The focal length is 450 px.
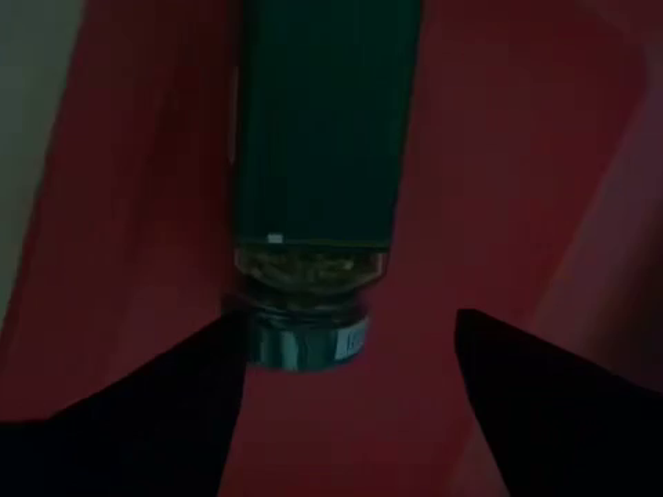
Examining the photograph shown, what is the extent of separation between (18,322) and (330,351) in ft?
0.342

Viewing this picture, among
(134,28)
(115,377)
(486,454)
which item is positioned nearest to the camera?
(134,28)

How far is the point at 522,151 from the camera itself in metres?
0.175

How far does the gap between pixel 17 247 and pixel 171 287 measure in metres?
0.049

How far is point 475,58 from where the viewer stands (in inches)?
6.30

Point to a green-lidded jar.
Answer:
(316, 180)

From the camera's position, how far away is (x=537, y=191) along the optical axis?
0.595 feet

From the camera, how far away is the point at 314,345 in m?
0.128

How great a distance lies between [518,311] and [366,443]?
8.7cm

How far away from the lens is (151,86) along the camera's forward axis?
13.3 cm

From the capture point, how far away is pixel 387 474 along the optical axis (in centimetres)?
20.3

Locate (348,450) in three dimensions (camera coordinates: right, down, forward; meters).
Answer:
(0.007, 0.088, 0.194)

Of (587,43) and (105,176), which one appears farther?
(587,43)

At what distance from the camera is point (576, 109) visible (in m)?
0.176

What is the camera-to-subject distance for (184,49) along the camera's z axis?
13.2cm

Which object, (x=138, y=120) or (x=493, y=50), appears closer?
(x=138, y=120)

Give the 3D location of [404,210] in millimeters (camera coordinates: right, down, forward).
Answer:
(27, -14, 167)

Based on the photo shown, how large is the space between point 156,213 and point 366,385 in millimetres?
108
